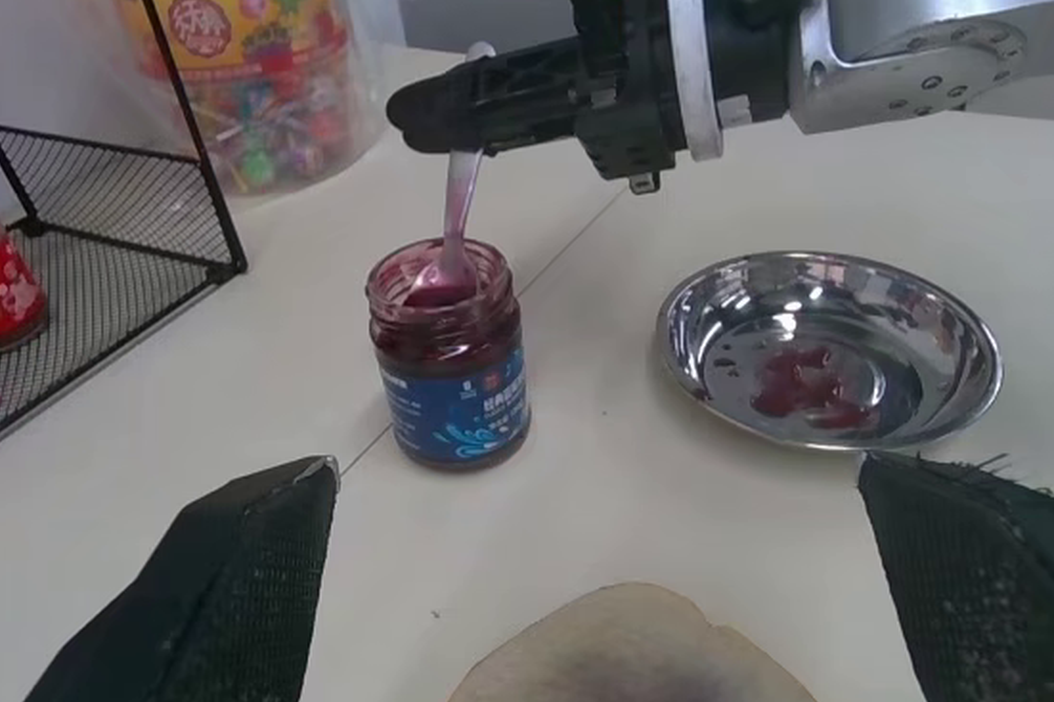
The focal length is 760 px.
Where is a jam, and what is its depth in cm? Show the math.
Position in the image: (450, 358)
Edge pixels: (378, 361), (521, 347)
Apparent size = sqrt((521 - 378)^2 + (361 - 347)^2) = 144 px
Actual size ≈ 5.3 cm
Depth = focal length * actual size / apparent size = 760 * 5.3 / 144 = 28.0 cm
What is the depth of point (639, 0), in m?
0.24
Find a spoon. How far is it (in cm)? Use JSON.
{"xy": [446, 282], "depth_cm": 27.4}
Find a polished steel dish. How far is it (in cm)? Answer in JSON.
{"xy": [812, 349], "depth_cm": 34.6}
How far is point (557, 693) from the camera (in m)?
0.22
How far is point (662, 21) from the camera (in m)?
0.24
